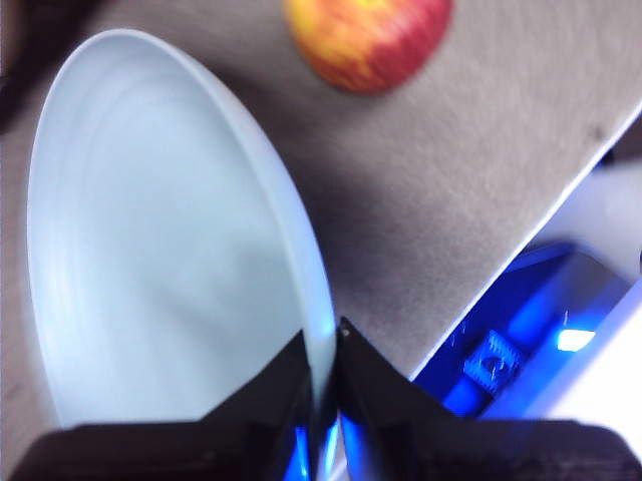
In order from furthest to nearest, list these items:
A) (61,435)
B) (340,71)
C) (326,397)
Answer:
(340,71) → (326,397) → (61,435)

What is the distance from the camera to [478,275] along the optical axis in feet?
0.691

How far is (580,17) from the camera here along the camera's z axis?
212 mm

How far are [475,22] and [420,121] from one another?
55 millimetres

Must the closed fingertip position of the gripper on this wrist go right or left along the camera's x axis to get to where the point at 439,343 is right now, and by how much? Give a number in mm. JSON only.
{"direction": "right", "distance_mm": 52}

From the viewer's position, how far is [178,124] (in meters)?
0.164

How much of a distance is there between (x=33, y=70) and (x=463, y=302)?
267 mm

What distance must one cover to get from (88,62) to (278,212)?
12.2cm

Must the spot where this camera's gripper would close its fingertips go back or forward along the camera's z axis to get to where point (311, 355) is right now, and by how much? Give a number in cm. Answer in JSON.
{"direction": "back", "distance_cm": 2.9}

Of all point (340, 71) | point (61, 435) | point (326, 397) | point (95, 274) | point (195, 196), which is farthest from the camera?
point (95, 274)

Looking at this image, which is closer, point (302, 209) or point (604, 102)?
point (302, 209)

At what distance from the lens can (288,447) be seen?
0.078 meters

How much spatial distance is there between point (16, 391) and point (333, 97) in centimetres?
24.0

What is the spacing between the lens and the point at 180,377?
19.7 centimetres

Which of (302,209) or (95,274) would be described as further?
(95,274)

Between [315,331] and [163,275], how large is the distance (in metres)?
0.119

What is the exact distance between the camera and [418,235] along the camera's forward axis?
218 mm

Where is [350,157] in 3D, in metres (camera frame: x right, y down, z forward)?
(0.011, -0.042, 0.229)

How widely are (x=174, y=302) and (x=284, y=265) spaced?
3.16 inches

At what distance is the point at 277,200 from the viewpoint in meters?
0.108

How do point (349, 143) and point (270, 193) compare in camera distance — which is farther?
point (349, 143)

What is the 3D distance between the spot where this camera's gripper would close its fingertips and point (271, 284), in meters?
0.031

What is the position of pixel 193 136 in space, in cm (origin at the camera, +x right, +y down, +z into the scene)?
(-4.8, -3.7, 16.0)

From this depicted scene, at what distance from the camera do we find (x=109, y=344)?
225mm

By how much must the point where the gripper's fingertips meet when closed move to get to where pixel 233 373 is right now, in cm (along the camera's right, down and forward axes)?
(-3.6, 2.4, 4.2)

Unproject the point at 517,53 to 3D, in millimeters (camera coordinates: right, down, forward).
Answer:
(90, -90, 218)

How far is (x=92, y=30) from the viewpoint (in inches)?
10.35
